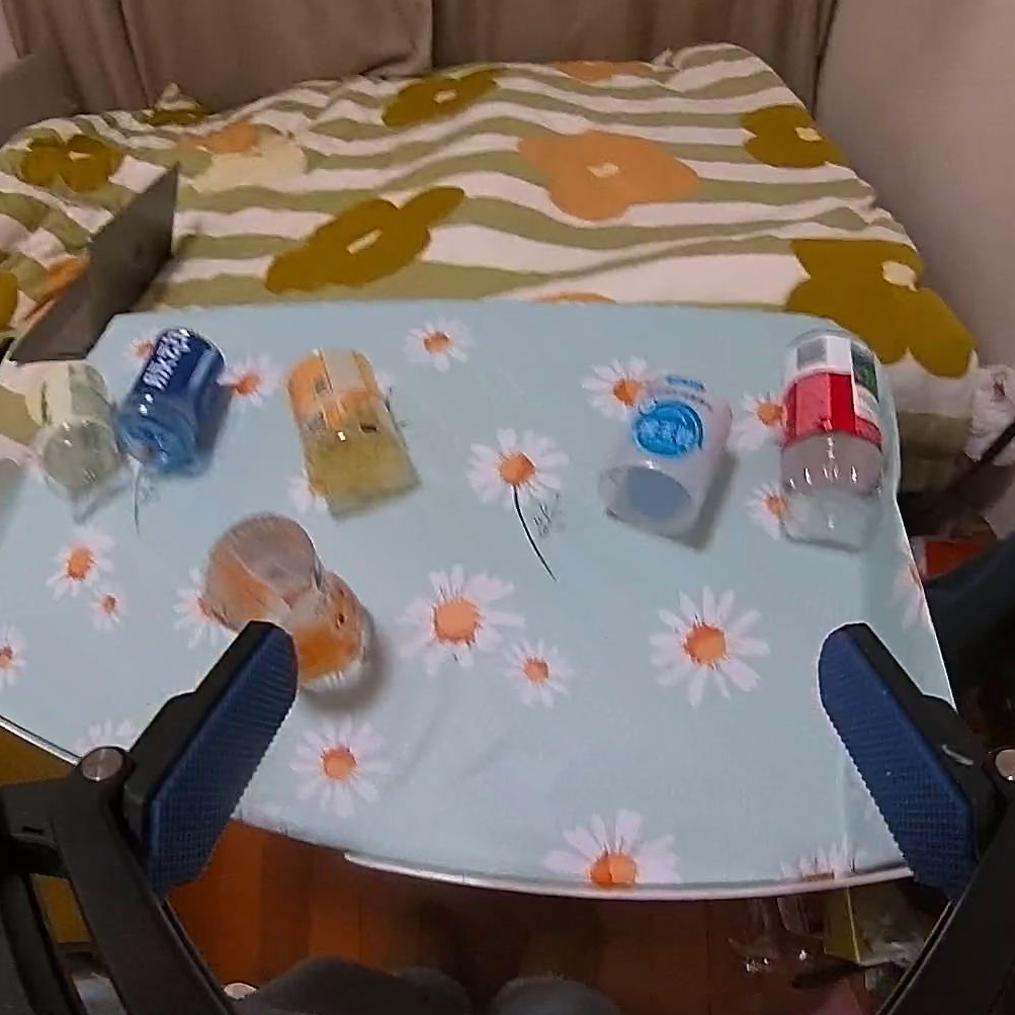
Q1. Suppose someone stood far beyond both objects, looking straight back toward the camera. Which would be nearer to them, the laptop near 133,246 or the blue label near 666,428?
[1] the laptop [2] the blue label
A1. 1

Q2. Which one, the blue label near 666,428 or the laptop near 133,246, is not the rightmost of the two?
[1] the blue label [2] the laptop
A2. 2

Q3. To guide a person at the camera from the blue label near 666,428 to the laptop near 133,246, do I say go left or right?
[1] right [2] left
A3. 2

Q4. In a depth map coloured red for near and blue for far, would the laptop near 133,246 be redder than the cup near 655,483?
[1] yes [2] no
A4. 2

